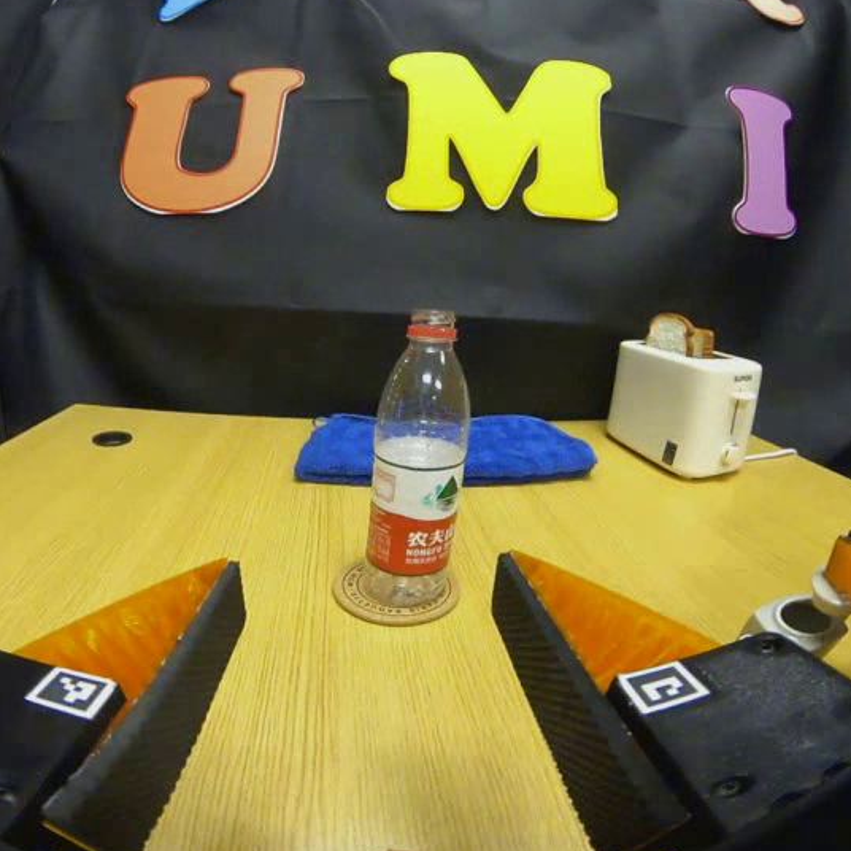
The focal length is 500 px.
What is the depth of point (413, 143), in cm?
67.3
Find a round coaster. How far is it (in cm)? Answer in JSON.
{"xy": [397, 616], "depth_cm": 29.2}
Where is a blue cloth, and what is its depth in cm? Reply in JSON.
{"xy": [524, 450], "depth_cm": 56.1}
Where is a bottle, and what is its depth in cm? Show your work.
Location: (424, 402)
Endpoints: (373, 453), (463, 463)
Span in the image = √((463 − 373)² + (463 − 453)²) = 91 px
Physical span ≈ 5.4 cm
Depth = focal length × physical span ÷ span in the image = 500 × 5.4 ÷ 91 = 29.7 cm
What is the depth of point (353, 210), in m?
0.69
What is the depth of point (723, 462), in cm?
49.1
